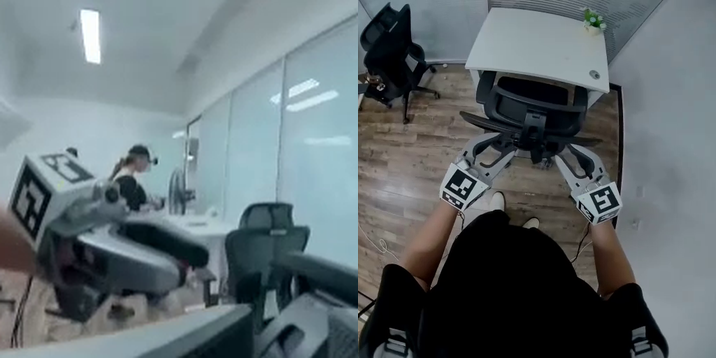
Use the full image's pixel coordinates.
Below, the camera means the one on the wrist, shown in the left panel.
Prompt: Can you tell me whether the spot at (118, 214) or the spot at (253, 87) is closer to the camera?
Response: the spot at (118, 214)

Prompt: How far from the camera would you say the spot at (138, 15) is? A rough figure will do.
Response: 3.4 m

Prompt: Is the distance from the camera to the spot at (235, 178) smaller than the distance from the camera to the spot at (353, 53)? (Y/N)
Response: N

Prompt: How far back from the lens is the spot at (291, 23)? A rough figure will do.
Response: 1.9 m

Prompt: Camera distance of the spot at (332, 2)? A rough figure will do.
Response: 1.4 m

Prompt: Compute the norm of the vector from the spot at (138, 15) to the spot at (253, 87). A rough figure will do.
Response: 2.1 m

